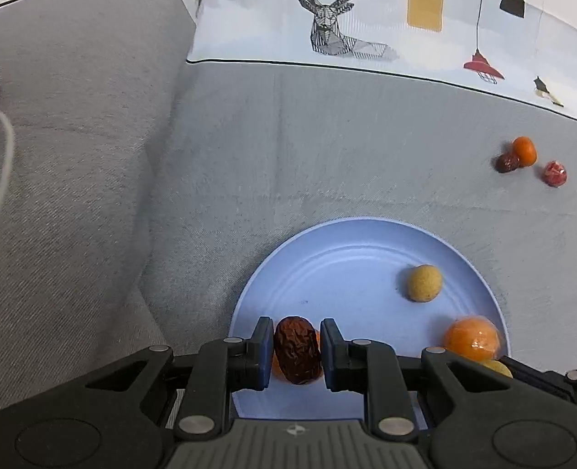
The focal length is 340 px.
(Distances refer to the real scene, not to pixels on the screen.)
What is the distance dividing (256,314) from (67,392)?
0.520 ft

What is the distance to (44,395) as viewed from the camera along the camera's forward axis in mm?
57

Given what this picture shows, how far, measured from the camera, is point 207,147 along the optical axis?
1.007ft

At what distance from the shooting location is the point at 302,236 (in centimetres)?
23.5

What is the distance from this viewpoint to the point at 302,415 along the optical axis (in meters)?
0.194

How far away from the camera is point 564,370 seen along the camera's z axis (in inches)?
8.27

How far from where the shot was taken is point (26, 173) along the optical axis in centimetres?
12.6

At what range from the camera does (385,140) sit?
330mm

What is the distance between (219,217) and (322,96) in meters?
0.190

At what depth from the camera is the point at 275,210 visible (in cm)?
27.9

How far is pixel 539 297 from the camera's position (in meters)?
0.247

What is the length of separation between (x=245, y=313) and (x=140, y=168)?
11.3 centimetres

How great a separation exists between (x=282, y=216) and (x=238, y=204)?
38mm

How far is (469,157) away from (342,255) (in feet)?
0.672

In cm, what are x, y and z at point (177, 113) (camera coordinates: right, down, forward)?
(-11.6, -12.7, 32.6)

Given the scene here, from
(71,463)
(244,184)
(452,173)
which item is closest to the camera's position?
(71,463)

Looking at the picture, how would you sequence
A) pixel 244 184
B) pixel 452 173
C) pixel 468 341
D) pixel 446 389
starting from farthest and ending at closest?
pixel 452 173 → pixel 244 184 → pixel 468 341 → pixel 446 389

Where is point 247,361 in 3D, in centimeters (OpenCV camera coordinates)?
(-1.3, 3.9, 10.0)

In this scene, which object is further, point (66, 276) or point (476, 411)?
point (66, 276)

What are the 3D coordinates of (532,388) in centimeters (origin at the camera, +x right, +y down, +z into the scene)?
(6.0, 3.8, 6.1)

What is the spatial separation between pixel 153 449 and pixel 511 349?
0.902 ft

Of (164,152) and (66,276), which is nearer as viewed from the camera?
(66,276)
